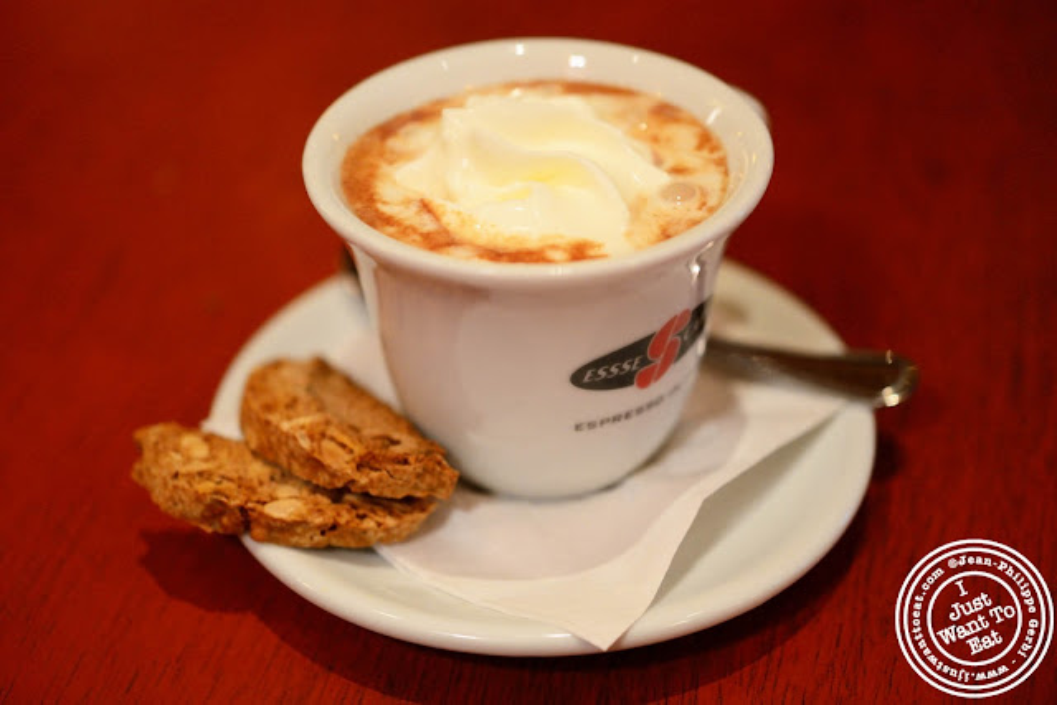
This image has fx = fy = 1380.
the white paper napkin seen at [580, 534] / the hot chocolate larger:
the white paper napkin
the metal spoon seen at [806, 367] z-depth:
13.0 inches
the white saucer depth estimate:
11.1 inches
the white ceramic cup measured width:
3.7 inches
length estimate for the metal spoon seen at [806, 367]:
5.5 inches
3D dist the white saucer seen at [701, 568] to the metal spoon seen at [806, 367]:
2.8 inches
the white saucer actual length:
5.1 inches
